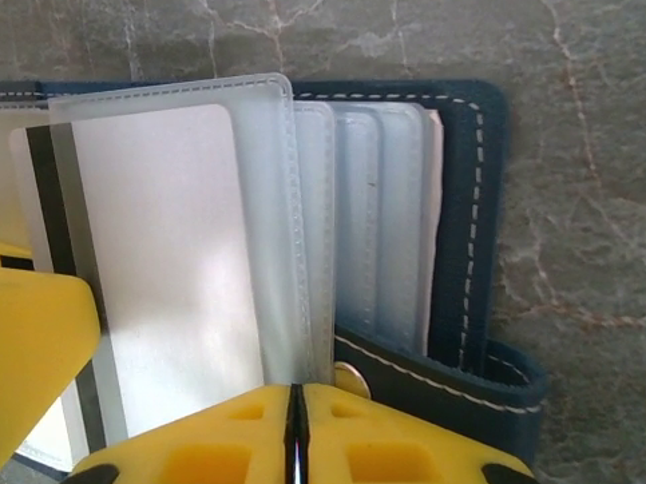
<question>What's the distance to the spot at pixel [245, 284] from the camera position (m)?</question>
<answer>Approx. 0.091 metres.</answer>
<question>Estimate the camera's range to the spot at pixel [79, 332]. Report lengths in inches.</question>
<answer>Approx. 4.0 inches.</answer>
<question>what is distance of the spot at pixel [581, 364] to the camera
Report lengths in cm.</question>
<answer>Approx. 8.4 centimetres.</answer>
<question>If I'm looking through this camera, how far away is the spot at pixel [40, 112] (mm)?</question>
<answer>Approx. 114 millimetres.</answer>
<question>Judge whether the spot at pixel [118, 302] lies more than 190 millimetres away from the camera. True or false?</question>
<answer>False.</answer>
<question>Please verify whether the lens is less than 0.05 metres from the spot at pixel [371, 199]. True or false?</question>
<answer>False.</answer>
